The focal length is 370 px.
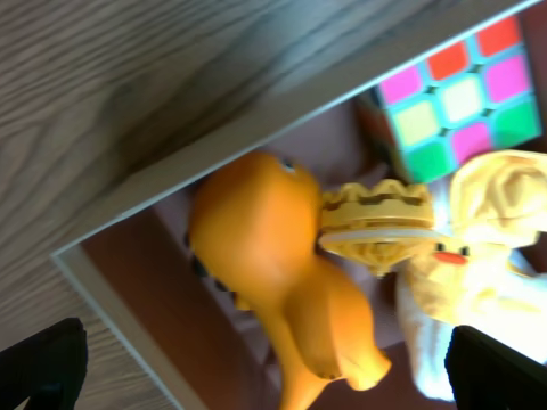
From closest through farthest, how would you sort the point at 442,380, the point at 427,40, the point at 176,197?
the point at 427,40 → the point at 442,380 → the point at 176,197

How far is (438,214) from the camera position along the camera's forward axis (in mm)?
165

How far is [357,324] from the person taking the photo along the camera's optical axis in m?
0.184

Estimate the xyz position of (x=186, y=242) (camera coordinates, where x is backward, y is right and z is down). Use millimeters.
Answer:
(-221, -52, 22)

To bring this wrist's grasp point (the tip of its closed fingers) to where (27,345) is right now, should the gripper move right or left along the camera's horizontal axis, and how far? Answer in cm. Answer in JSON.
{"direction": "left", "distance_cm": 4.8}

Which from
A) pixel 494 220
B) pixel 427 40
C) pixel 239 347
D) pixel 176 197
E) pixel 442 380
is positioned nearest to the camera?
pixel 427 40

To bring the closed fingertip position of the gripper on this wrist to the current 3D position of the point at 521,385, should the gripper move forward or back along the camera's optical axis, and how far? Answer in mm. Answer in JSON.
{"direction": "back", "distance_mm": 26}

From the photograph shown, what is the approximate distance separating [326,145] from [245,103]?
1.97 inches

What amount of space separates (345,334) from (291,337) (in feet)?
0.088

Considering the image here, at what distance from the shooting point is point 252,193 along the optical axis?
162 mm

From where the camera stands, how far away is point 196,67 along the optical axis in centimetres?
19.2

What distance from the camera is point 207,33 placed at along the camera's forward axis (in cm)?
18.7

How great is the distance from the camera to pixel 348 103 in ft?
0.654

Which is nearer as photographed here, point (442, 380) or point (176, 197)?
point (442, 380)

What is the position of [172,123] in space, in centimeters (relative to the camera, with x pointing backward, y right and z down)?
(-20.2, -5.5, -4.5)

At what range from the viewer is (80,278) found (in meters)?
0.132

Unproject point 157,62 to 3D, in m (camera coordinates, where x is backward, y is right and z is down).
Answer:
(-0.191, -0.060, -0.074)

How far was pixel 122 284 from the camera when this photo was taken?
5.93 inches

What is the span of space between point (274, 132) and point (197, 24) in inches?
4.13

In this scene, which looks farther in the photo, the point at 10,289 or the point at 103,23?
the point at 10,289

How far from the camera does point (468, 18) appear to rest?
0.124m

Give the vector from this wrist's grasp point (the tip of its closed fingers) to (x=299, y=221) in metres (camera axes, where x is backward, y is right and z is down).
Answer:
(-0.070, 0.014, -0.027)

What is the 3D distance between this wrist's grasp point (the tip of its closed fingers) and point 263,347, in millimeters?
175

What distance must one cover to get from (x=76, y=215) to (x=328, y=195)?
15.2 centimetres

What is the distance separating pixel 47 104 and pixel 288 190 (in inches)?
5.51

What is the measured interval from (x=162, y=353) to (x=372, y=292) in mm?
142

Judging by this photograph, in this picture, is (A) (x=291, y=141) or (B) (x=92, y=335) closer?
(A) (x=291, y=141)
